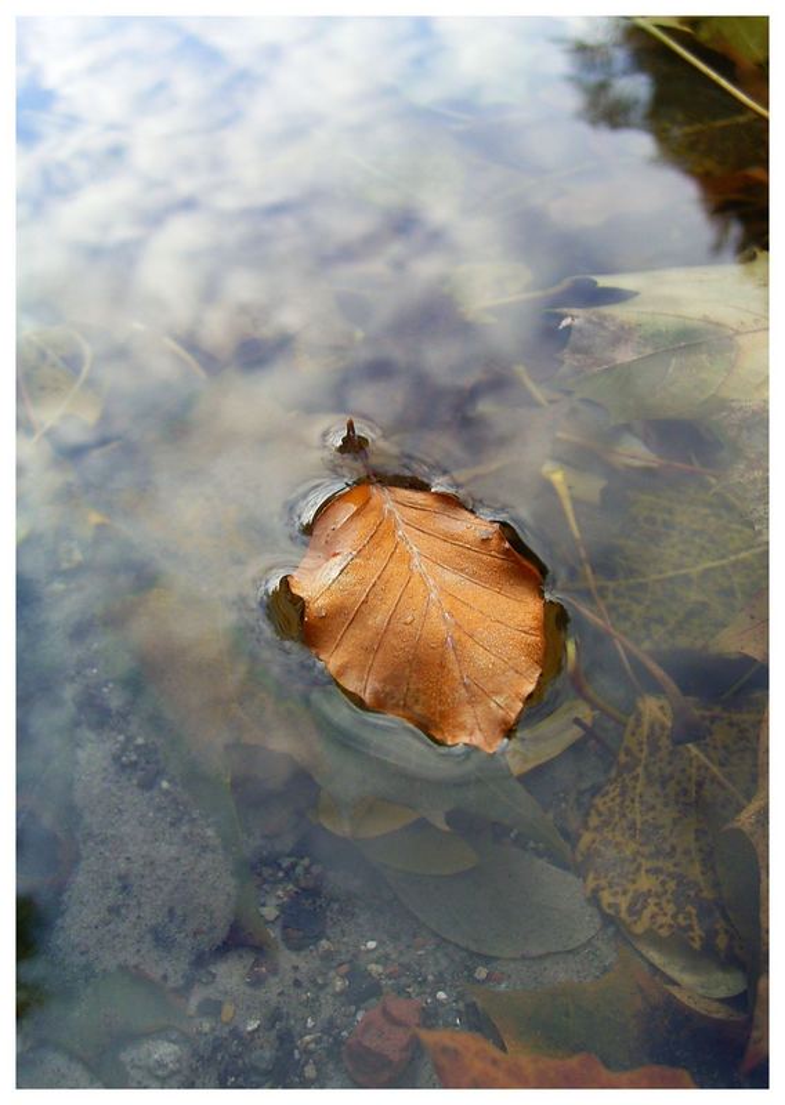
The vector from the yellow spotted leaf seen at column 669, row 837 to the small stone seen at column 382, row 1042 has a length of 72 millimetres.
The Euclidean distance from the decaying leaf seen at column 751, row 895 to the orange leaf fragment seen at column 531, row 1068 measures 57 millimetres.
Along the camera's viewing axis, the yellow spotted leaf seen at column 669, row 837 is 279 millimetres out.
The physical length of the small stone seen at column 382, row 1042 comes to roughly 20 millimetres.
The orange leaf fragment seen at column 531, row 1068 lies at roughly 265 millimetres from the camera.
